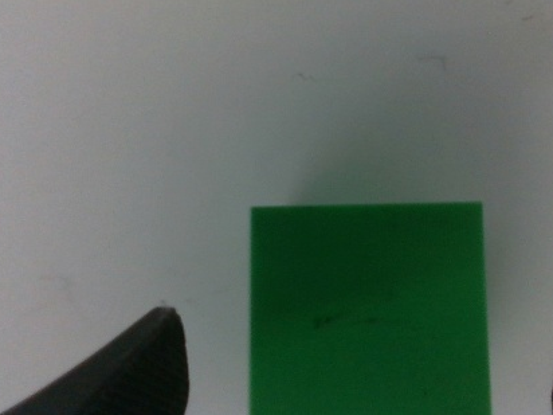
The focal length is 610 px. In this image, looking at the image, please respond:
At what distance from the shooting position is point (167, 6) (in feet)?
0.597

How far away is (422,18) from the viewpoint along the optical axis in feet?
0.577

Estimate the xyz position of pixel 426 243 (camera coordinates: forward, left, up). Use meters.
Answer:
(0.131, -0.033, -0.008)

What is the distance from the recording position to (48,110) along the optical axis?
0.184 metres

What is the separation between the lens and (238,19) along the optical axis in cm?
18.0

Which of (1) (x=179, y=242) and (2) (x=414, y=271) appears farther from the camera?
(1) (x=179, y=242)

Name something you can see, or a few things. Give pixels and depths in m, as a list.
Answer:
- green cube (369,318): 0.130 m

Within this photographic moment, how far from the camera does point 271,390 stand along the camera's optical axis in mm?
130

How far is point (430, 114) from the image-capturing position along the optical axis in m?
0.174

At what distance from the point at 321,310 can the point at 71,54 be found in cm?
11.0

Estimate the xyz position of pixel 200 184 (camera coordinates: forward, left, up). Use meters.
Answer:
(0.179, 0.022, 0.007)

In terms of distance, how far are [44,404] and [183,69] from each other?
0.116 meters

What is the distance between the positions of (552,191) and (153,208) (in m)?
0.115

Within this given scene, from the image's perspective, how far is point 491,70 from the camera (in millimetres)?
173

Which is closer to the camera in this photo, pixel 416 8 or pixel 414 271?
pixel 414 271

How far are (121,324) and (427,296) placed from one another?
0.308 ft

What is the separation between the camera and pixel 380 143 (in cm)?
17.4

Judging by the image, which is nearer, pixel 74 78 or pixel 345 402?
pixel 345 402
